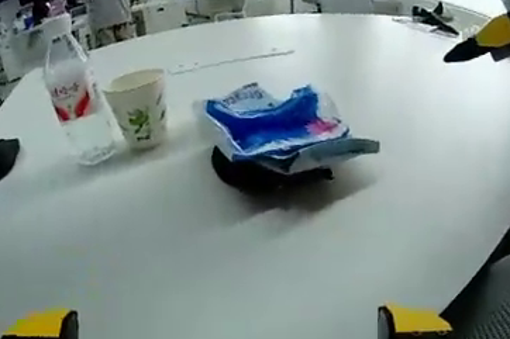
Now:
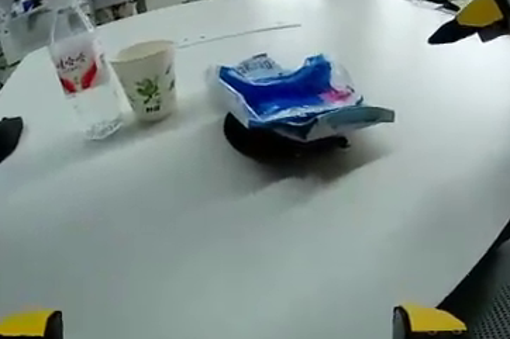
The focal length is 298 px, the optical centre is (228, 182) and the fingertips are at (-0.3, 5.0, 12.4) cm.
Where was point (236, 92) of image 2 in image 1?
[222, 126]
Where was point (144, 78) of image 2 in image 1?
[135, 108]
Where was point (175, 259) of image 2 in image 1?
[163, 284]
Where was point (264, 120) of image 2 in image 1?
[248, 153]
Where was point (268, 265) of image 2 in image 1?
[252, 292]
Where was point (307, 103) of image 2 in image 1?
[292, 135]
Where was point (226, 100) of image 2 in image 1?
[212, 133]
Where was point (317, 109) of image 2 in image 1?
[302, 141]
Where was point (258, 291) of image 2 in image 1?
[243, 317]
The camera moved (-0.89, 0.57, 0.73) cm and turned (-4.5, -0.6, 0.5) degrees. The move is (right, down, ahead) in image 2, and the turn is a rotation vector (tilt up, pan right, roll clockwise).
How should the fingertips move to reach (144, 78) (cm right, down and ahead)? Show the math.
Same point in image 1: (135, 108)
Lens distortion: small
With the camera's turn undone = (135, 108) rotated by (4.5, 0.6, -0.5) degrees = (136, 84)
Disparity in x = 136 - 144 = -8 px, too small to triangulate
Depth by eye: about 28.9 cm
Right of the camera: about -8.8 cm
Down from the camera: about -10.9 cm
From the fingertips = (right, down, depth) - fingertips = (-8.8, -10.9, 28.9) - (-0.3, 5.0, 12.4) = (-8.5, -15.9, 16.5) cm
Is that point where the fingertips would close? no
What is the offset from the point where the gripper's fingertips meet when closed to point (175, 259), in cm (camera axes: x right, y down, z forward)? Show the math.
Same point in image 1: (163, 284)
Lens distortion: small
With the camera's turn undone = (163, 284) rotated by (4.5, 0.6, -0.5) degrees = (169, 259)
Disparity in x = 169 - 175 = -6 px, too small to triangulate
Depth by eye: about 19.8 cm
Right of the camera: about -3.7 cm
Down from the camera: about 5.3 cm
From the fingertips = (right, down, depth) - fingertips = (-3.7, 5.3, 19.8) - (-0.3, 5.0, 12.4) = (-3.4, 0.3, 7.4) cm
Is that point where the fingertips would close? no
